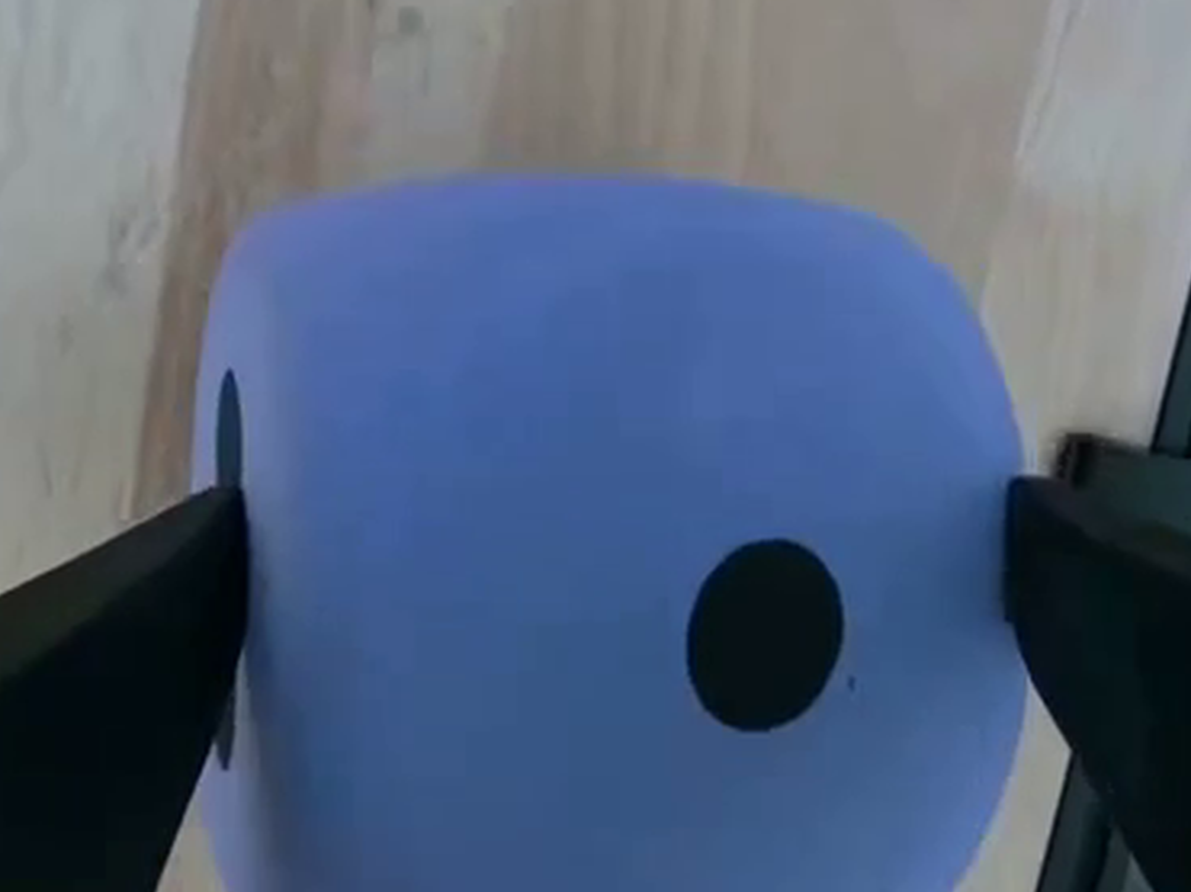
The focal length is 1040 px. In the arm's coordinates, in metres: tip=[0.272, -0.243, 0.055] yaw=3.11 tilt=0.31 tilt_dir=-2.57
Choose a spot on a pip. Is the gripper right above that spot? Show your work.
Pip: pixel (765, 636)
Spot straight below the gripper: (621, 519)
Error right in the image ≈ 0.008 m
Error up in the image ≈ -0.006 m
Image right, in the arm's axes = (cos(yaw), sin(yaw)) = (cos(3.11), sin(3.11)) = (-1.000, 0.032)
Image up, in the arm's axes = (-sin(yaw), cos(yaw)) = (-0.032, -1.000)
Move = error right · image right + error up · image up = 0.008 · (-1.000, 0.032) + (-0.006) · (-0.032, -1.000) = (-0.008, 0.006) m
Target = tip + move = (0.272, -0.243) + (-0.008, 0.006) = (0.264, -0.237) m
Distance to move = √((-0.008)² + 0.006²) = 0.010 m
Lined up (within 0.02 m)? 0.010 < 0.02, so yes
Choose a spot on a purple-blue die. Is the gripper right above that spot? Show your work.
Purple-blue die: pixel (582, 393)
Spot straight below the gripper: (621, 519)
Error right in the image ≈ -0.009 m
Error up in the image ≈ 0.017 m
Image right, in the arm's axes = (cos(yaw), sin(yaw)) = (cos(3.11), sin(3.11)) = (-1.000, 0.032)
Image up, in the arm's axes = (-sin(yaw), cos(yaw)) = (-0.032, -1.000)
Move = error right · image right + error up · image up = -0.009 · (-1.000, 0.032) + 0.017 · (-0.032, -1.000) = (0.008, -0.017) m
Target = tip + move = (0.272, -0.243) + (0.008, -0.017) = (0.280, -0.260) m
Distance to move = √(0.008² + (-0.017)²) = 0.019 m
Lined up (within 0.02 m)? 0.019 < 0.02, so yes
